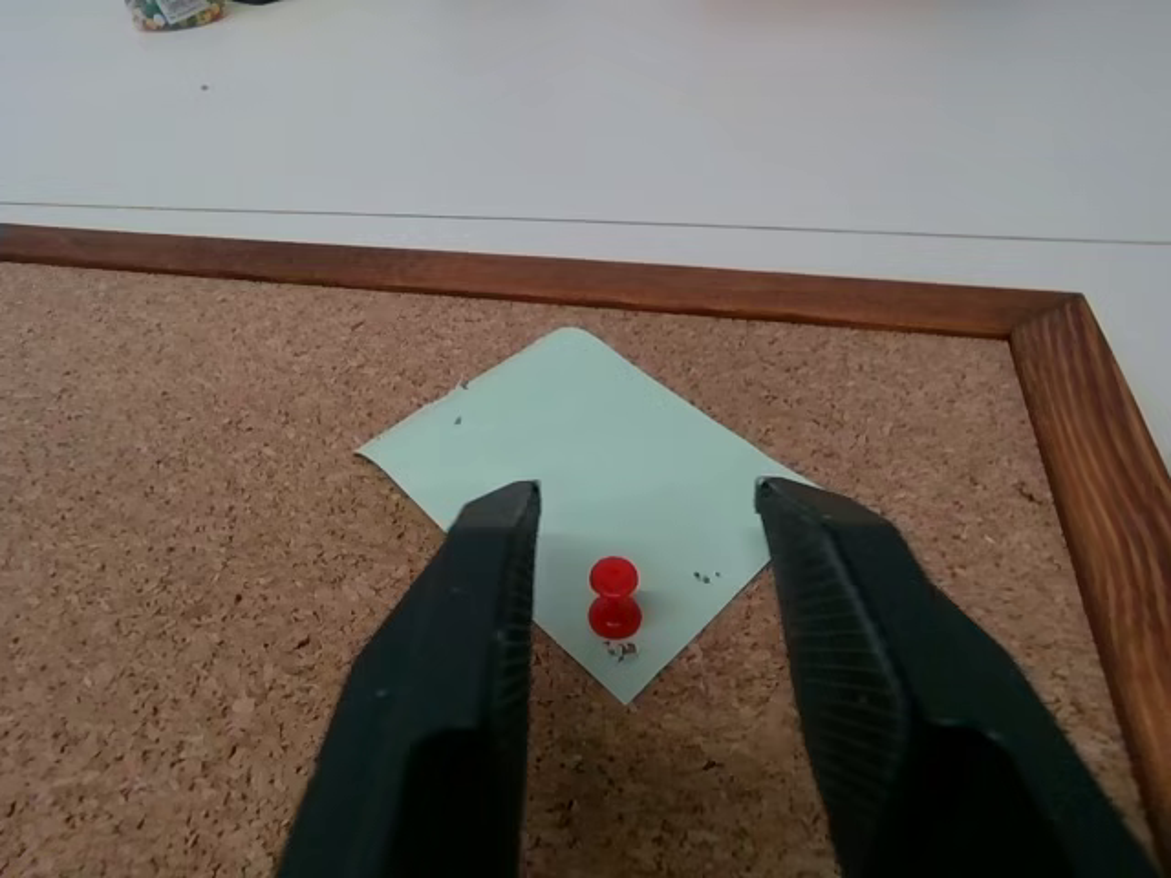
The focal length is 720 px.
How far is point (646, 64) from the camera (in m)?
0.34
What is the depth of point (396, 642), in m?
0.07
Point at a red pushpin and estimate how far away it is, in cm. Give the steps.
Pixel: (615, 617)
Edges: (615, 556), (615, 639)
Apparent span = 639 - 556 = 83 px
Real span ≈ 1.3 cm
Distance = focal length · real span / apparent span = 720 · 1.3 / 83 = 11.3 cm
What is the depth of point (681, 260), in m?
0.20
